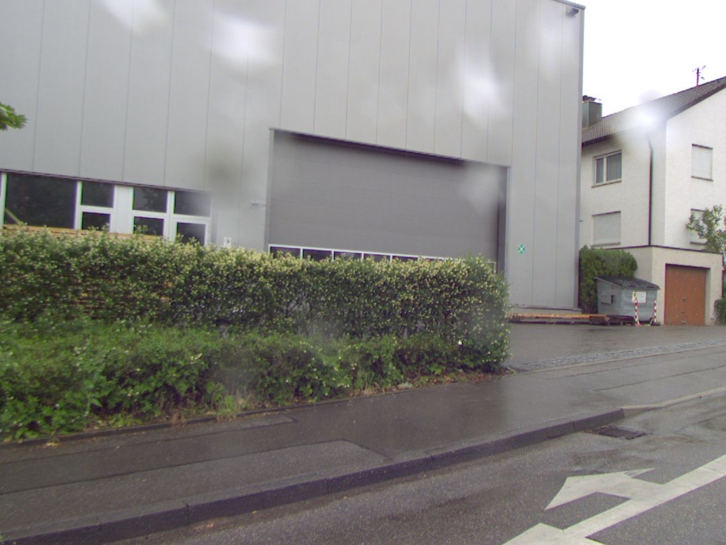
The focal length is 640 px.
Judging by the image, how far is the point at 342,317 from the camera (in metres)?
8.28

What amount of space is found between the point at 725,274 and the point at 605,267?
5217 millimetres

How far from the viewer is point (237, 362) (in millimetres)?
6881

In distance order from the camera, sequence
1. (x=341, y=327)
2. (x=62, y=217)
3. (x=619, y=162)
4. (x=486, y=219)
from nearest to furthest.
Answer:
(x=341, y=327)
(x=62, y=217)
(x=486, y=219)
(x=619, y=162)

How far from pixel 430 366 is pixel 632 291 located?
1487cm

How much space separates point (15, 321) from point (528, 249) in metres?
17.0

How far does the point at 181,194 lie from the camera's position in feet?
55.2

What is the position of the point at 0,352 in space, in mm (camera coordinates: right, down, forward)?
(-3084, 653, 5512)

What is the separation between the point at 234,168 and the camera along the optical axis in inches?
681

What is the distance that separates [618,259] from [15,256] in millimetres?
20143

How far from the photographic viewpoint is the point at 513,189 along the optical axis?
20953 millimetres

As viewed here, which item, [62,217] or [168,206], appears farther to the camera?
[168,206]

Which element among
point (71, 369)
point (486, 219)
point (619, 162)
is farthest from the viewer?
point (619, 162)

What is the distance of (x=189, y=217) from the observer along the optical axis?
16.9 m

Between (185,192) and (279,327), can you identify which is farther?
(185,192)

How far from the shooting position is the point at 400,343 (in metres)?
8.01

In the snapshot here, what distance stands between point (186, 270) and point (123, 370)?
169 centimetres

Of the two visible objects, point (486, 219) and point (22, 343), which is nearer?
point (22, 343)

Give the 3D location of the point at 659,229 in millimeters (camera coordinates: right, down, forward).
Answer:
(12522, -1756, 26467)

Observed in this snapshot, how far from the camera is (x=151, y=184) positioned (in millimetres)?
16406

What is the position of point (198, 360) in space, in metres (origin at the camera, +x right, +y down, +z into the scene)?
(-1.61, 0.83, 6.31)

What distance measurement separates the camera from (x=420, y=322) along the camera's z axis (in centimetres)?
905

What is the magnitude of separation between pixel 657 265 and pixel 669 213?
489 cm
